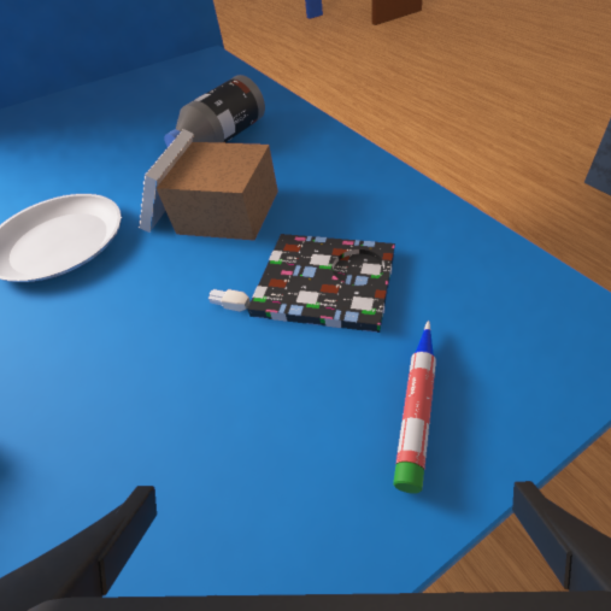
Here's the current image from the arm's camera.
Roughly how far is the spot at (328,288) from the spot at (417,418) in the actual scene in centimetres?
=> 15.2 cm
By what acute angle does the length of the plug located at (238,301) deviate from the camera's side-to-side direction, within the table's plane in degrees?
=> 19°
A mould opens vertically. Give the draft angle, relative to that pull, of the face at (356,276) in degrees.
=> 90°
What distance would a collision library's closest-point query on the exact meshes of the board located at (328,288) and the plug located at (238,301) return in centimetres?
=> 0.4 cm
